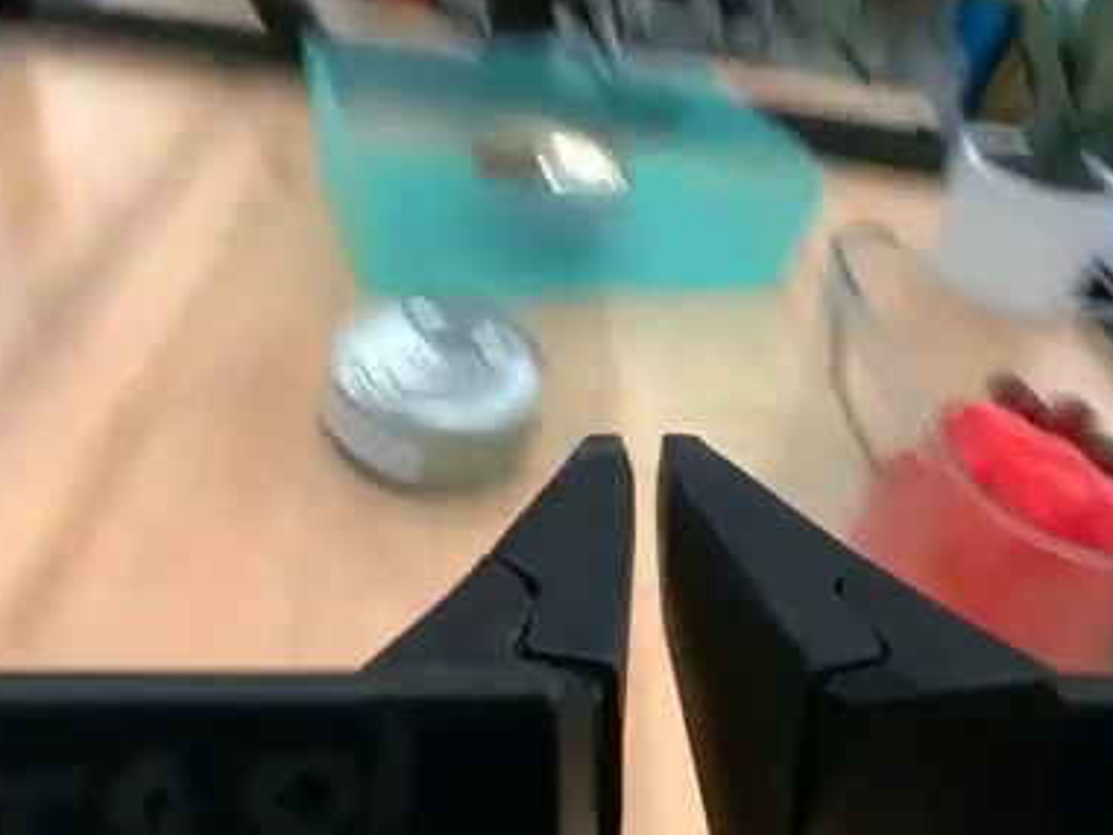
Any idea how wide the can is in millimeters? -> about 76 mm
